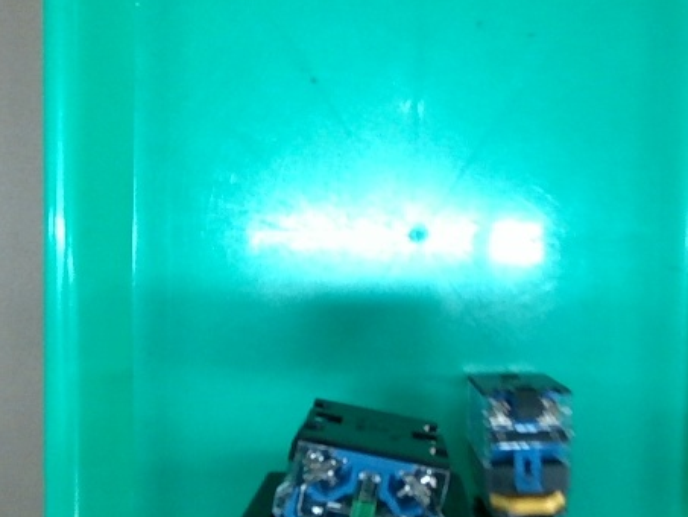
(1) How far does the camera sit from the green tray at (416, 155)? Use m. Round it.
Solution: 0.22 m.
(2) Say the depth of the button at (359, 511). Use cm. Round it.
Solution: 12 cm.
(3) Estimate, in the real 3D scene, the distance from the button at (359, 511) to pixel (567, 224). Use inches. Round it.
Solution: 6 in.
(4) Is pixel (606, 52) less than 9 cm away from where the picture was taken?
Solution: Nope.
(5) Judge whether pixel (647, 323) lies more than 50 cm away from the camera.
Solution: Nope.
